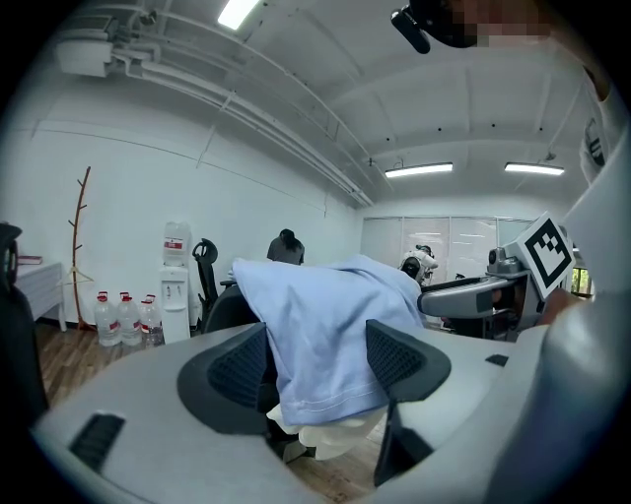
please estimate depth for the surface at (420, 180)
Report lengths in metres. 2.834 metres
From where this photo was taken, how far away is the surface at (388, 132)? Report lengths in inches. 85.8 inches
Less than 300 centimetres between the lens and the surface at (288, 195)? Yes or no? yes
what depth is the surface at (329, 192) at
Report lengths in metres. 3.102 metres
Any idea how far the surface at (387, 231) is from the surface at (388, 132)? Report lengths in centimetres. 212.0 centimetres
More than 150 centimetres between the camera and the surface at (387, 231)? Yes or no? yes
